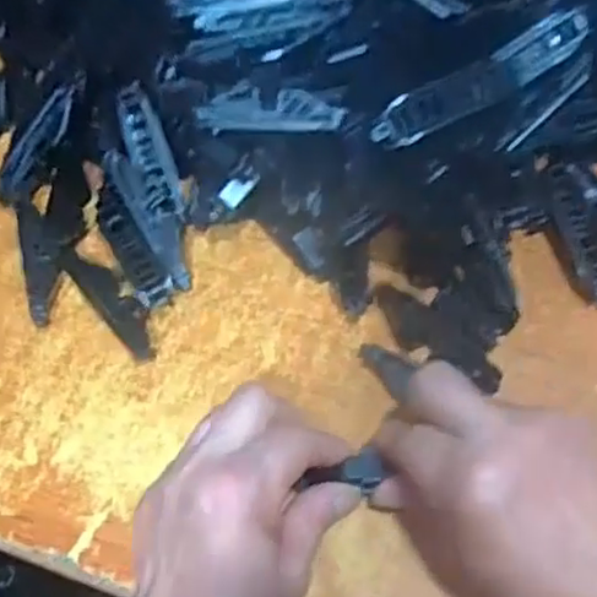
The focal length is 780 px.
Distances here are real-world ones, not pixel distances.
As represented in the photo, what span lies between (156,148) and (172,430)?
0.158m

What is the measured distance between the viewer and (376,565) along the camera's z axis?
34.8 centimetres

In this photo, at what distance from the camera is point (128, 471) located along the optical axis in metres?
0.387

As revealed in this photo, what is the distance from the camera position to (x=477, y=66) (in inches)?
15.33

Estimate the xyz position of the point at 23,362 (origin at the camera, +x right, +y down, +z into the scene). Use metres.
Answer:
(-0.146, 0.036, 0.423)

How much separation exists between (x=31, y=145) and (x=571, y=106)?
28.9cm

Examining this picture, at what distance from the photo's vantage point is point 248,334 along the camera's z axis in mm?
418

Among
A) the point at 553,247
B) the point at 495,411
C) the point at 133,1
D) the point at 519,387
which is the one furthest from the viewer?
the point at 133,1

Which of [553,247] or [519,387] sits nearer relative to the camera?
[519,387]

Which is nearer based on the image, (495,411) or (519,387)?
(495,411)

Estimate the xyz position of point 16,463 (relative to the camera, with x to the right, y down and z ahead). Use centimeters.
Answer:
(-14.3, 8.5, 39.3)

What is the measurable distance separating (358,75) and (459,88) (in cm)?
5.1

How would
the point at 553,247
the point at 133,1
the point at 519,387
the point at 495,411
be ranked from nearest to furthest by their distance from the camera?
the point at 495,411, the point at 519,387, the point at 553,247, the point at 133,1

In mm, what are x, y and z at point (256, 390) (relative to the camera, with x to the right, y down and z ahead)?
(-18, 42, 344)

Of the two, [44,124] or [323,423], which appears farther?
[44,124]

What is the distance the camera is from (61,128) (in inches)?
18.10

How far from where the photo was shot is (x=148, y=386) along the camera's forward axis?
40.7cm

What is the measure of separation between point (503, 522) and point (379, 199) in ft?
0.592

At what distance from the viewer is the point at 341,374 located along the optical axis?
1.314 ft

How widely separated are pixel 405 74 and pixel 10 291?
0.241 metres

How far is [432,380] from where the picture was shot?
31.6 cm

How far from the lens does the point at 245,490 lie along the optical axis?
302 millimetres

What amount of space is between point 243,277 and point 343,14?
14.4 cm
